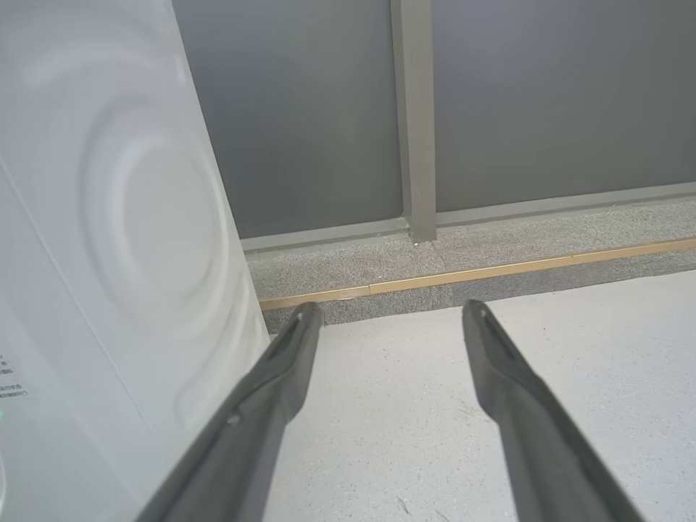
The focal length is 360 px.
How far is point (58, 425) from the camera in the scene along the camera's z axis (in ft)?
0.969

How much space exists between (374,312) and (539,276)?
20.92 inches

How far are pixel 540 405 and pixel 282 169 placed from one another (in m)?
1.261

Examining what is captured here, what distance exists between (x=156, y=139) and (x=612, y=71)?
4.789 feet

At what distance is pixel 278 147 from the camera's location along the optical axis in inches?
48.40

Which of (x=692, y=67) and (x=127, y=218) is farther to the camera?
(x=692, y=67)

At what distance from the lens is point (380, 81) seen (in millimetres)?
1169

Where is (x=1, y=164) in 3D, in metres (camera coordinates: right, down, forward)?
(-0.234, -0.065, 0.266)

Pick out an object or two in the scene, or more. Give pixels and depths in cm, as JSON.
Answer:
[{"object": "stone kerb", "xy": [510, 268], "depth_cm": 104.1}]

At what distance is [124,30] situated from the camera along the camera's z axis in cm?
45.5

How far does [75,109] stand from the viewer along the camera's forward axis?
1.149 feet

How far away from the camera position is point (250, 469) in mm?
67

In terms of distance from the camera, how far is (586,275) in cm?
105.5

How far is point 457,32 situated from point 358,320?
0.940 metres

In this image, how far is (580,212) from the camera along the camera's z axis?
4.221 feet

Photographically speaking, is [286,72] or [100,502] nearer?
[100,502]

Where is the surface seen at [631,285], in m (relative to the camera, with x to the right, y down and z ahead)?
(0.921, 0.075, 1.046)

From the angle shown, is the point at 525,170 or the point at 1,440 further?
the point at 525,170
